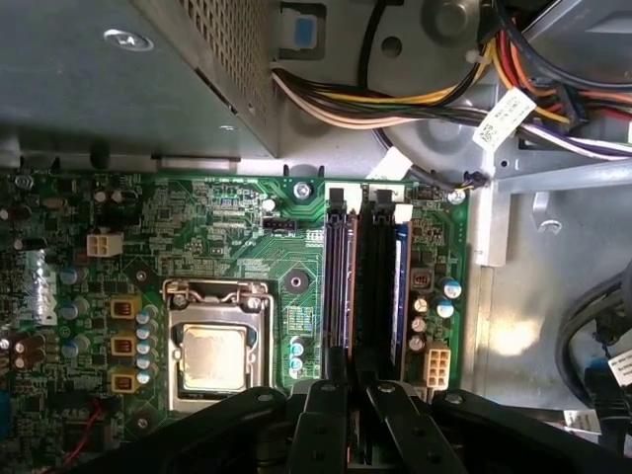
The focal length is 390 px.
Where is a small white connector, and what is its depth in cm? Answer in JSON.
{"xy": [436, 364], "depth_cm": 18.0}
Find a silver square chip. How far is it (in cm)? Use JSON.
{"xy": [212, 358], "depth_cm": 18.7}
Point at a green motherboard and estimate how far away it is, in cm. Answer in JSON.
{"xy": [248, 238], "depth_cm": 18.6}
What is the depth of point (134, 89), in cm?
8.0
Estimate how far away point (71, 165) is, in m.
0.192
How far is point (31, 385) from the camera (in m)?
0.194
